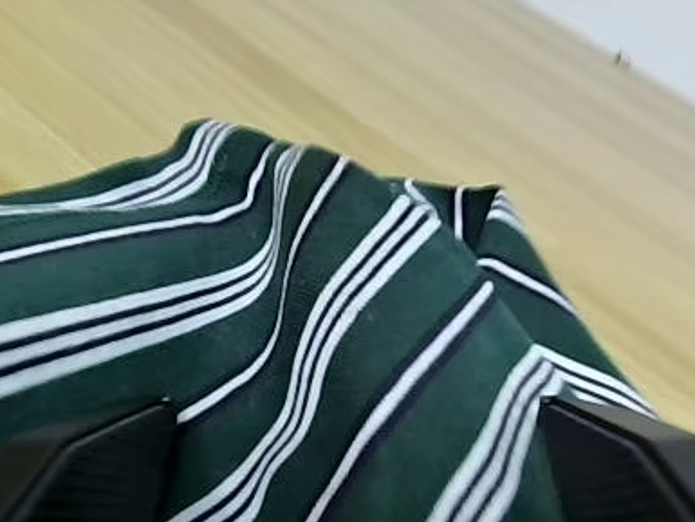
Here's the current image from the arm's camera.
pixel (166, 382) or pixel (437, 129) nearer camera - Pixel (166, 382).
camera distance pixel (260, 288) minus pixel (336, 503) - 3.9 centimetres.
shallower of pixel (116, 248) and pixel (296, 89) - Pixel (116, 248).
